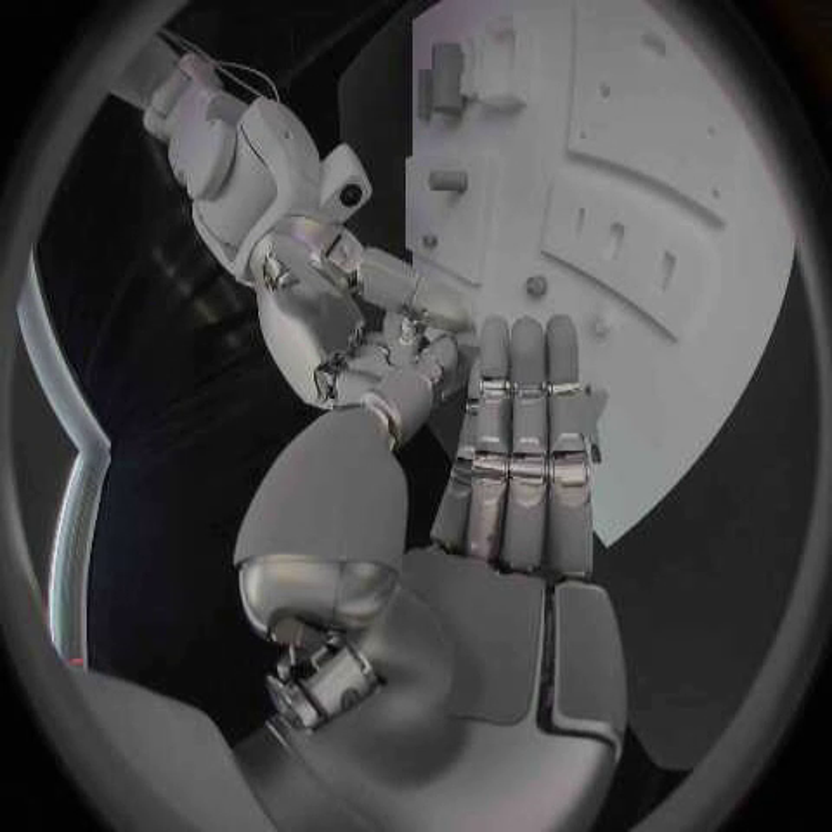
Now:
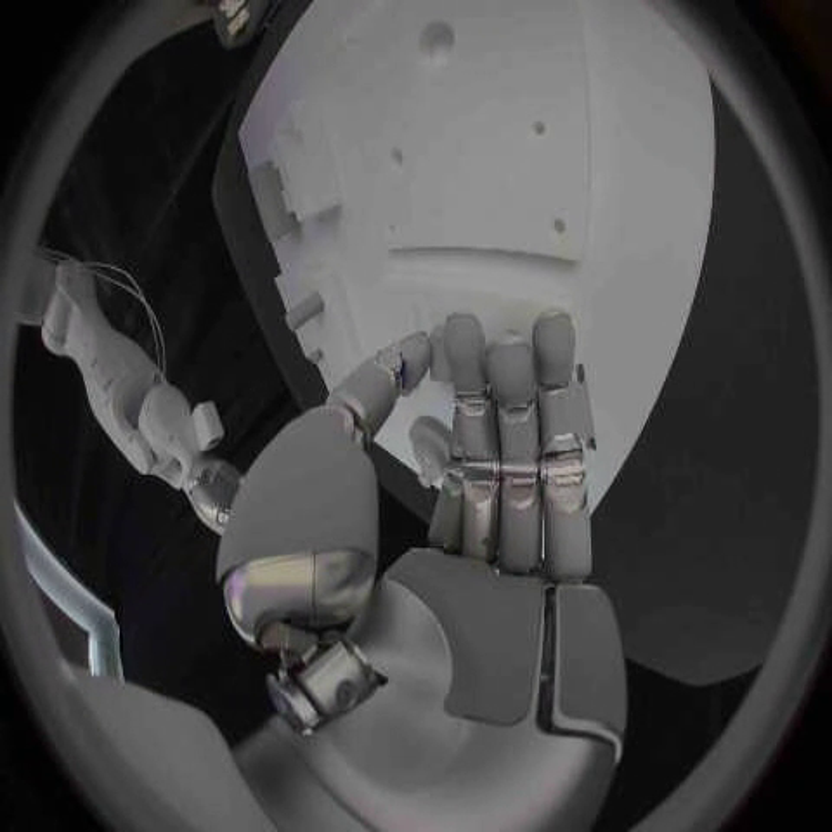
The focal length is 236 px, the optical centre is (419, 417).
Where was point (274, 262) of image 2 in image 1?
[408, 142]
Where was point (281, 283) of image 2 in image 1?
[414, 160]
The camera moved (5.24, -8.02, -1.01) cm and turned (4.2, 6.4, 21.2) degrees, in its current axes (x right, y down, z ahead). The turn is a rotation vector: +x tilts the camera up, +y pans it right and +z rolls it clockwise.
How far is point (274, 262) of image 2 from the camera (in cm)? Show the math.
Same point in image 1: (408, 142)
Lens distortion: too large to triangulate
Estimated depth ≈ 27.3 cm
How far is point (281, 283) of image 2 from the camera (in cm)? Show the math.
Same point in image 1: (414, 160)
Lens distortion: too large to triangulate
Estimated depth ≈ 24.8 cm
